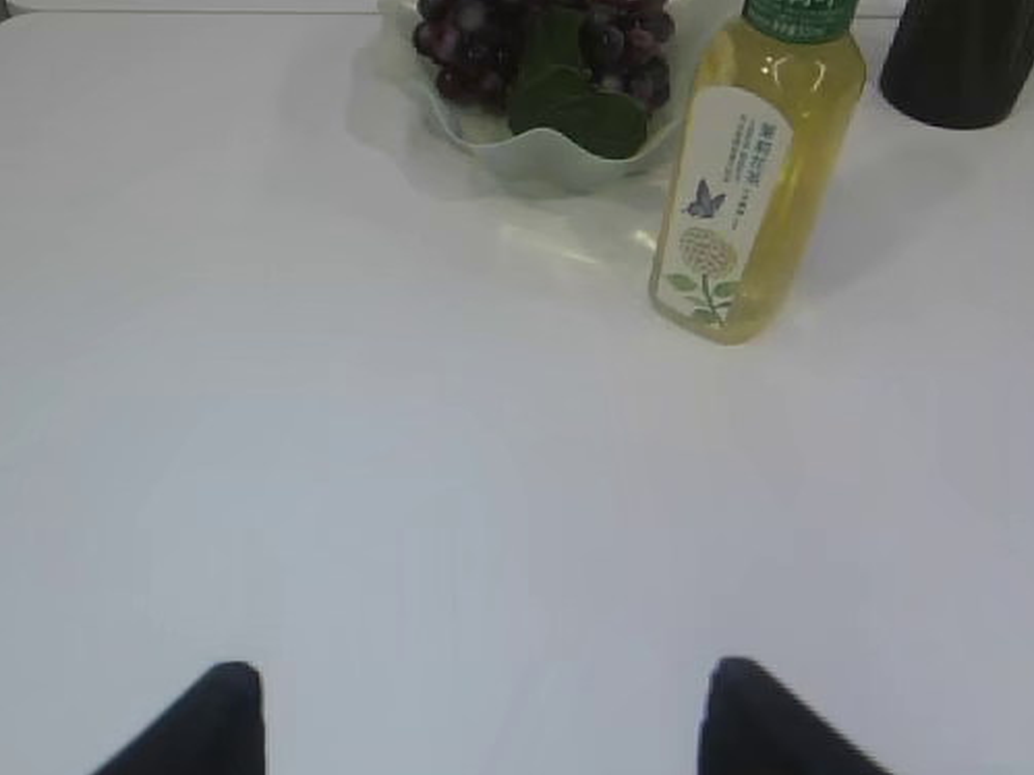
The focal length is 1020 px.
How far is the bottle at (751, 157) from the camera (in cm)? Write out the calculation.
Actual size ~ 5.9 cm
Edges: (685, 134), (826, 184)
Apparent size = sqrt((826 - 685)**2 + (184 - 134)**2) = 150 px
Distance = focal length * actual size / apparent size = 1020 * 5.9 / 150 = 40.1 cm
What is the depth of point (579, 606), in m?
0.382
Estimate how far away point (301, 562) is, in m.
0.389
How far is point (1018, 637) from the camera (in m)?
0.382
